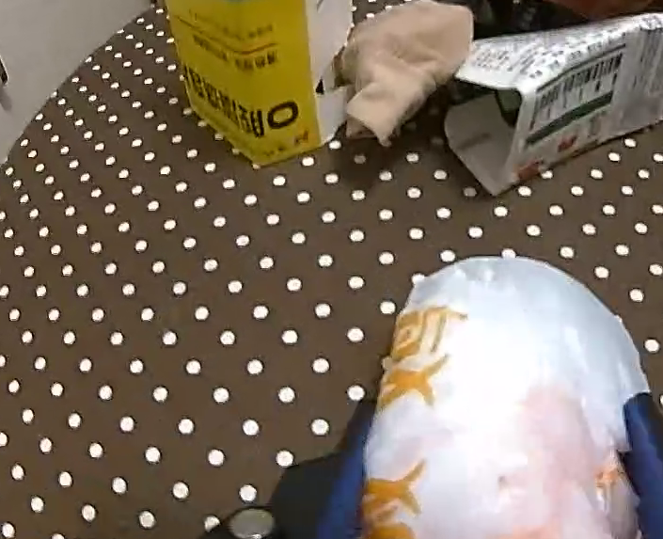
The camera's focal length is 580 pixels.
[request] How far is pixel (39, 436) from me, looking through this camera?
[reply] around 0.140 meters
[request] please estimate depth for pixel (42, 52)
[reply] around 0.676 meters
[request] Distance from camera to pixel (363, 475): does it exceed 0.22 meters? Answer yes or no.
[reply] no
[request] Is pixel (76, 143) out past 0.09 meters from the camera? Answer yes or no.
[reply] yes
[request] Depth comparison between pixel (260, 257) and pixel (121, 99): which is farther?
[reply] pixel (121, 99)
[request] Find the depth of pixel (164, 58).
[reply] around 0.242 meters
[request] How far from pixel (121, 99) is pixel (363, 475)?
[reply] around 0.191 meters
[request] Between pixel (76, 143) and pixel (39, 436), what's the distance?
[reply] around 0.118 meters
